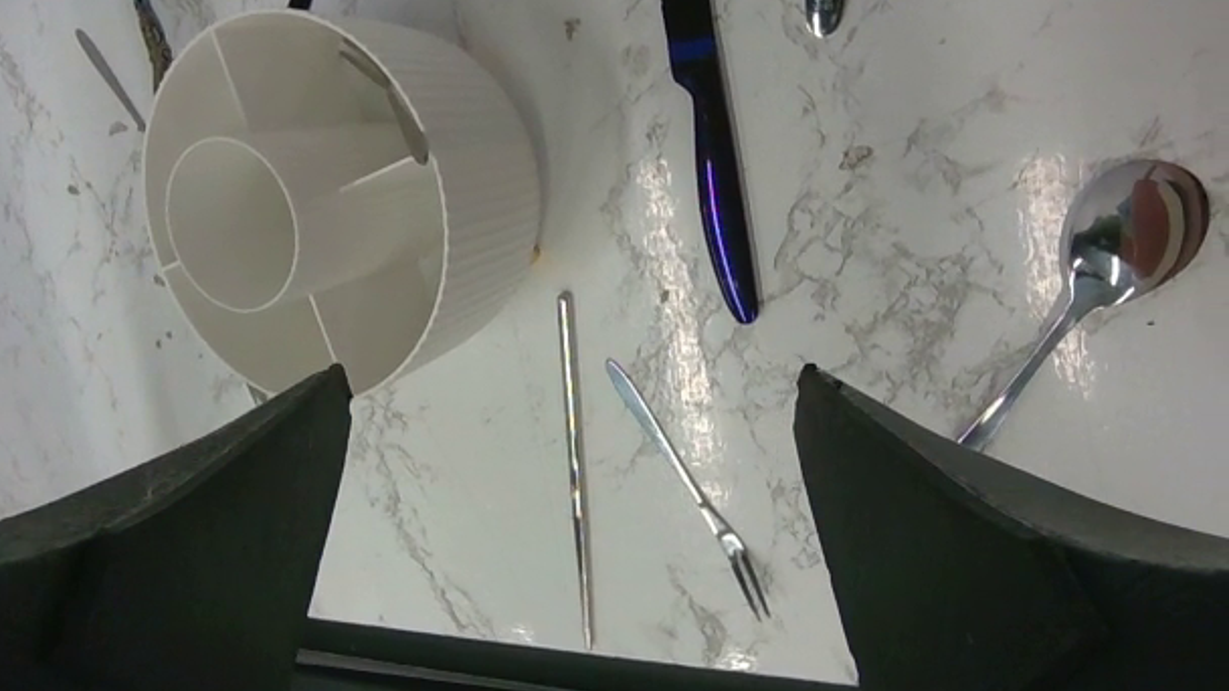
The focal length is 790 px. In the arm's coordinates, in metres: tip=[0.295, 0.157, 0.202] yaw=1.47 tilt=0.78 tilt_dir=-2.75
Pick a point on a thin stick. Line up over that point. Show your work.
Thin stick: at (575, 459)
Going straight down, the gripper lands at: (772, 246)
Offset right in the picture: about -0.089 m
Offset up in the picture: about -0.107 m
Picture right, in the arm's axes = (cos(yaw), sin(yaw)) = (cos(1.47), sin(1.47)) = (0.101, 0.995)
Picture up, in the arm's axes = (-sin(yaw), cos(yaw)) = (-0.995, 0.101)
Move = offset right * picture right + offset up * picture up = -0.089 * (0.101, 0.995) + (-0.107) * (-0.995, 0.101) = (0.097, -0.099) m
New position = tip + move = (0.295, 0.157) + (0.097, -0.099) = (0.392, 0.058) m
Length of the move = sqrt(0.097^2 + (-0.099)^2) = 0.139 m
Lined up to begin with (within 0.02 m)? 0.139 >= 0.02, so no
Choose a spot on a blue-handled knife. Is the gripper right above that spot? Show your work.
Blue-handled knife: at (700, 95)
Going straight down, the gripper lands at: (772, 246)
Offset right in the picture: about -0.029 m
Offset up in the picture: about 0.059 m
Picture right, in the arm's axes = (cos(yaw), sin(yaw)) = (cos(1.47), sin(1.47)) = (0.101, 0.995)
Picture up, in the arm's axes = (-sin(yaw), cos(yaw)) = (-0.995, 0.101)
Move = offset right * picture right + offset up * picture up = -0.029 * (0.101, 0.995) + 0.059 * (-0.995, 0.101) = (-0.062, -0.023) m
New position = tip + move = (0.295, 0.157) + (-0.062, -0.023) = (0.233, 0.134) m
Length of the move = sqrt((-0.062)^2 + (-0.023)^2) = 0.066 m
Lined up (within 0.02 m)? 0.066 >= 0.02, so no
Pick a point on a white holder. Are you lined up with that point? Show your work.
White holder: at (471, 196)
Going straight down, the gripper lands at: (772, 246)
Offset right in the picture: about -0.089 m
Offset up in the picture: about 0.024 m
Picture right, in the arm's axes = (cos(yaw), sin(yaw)) = (cos(1.47), sin(1.47)) = (0.101, 0.995)
Picture up, in the arm's axes = (-sin(yaw), cos(yaw)) = (-0.995, 0.101)
Move = offset right * picture right + offset up * picture up = -0.089 * (0.101, 0.995) + 0.024 * (-0.995, 0.101) = (-0.033, -0.086) m
New position = tip + move = (0.295, 0.157) + (-0.033, -0.086) = (0.262, 0.071) m
Length of the move = sqrt((-0.033)^2 + (-0.086)^2) = 0.092 m
Lined up (within 0.02 m)? 0.092 >= 0.02, so no
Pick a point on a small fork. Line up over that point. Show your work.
Small fork: at (694, 489)
Going straight down, the gripper lands at: (772, 246)
Offset right in the picture: about -0.031 m
Offset up in the picture: about -0.113 m
Picture right, in the arm's axes = (cos(yaw), sin(yaw)) = (cos(1.47), sin(1.47)) = (0.101, 0.995)
Picture up, in the arm's axes = (-sin(yaw), cos(yaw)) = (-0.995, 0.101)
Move = offset right * picture right + offset up * picture up = -0.031 * (0.101, 0.995) + (-0.113) * (-0.995, 0.101) = (0.109, -0.042) m
New position = tip + move = (0.295, 0.157) + (0.109, -0.042) = (0.404, 0.115) m
Length of the move = sqrt(0.109^2 + (-0.042)^2) = 0.117 m
Lined up to begin with (within 0.02 m)? 0.117 >= 0.02, so no
